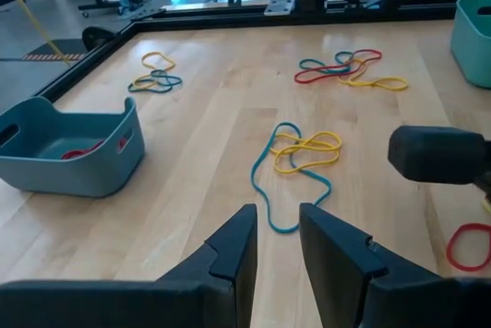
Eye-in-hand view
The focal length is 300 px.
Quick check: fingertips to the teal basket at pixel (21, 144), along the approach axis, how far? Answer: 22.8 centimetres
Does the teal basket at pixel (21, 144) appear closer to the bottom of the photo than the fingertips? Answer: no
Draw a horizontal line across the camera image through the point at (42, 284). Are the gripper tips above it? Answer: yes
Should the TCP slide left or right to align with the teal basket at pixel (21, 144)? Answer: left
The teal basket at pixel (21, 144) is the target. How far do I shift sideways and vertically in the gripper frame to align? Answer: 26.9 centimetres to the left and 3.3 centimetres down
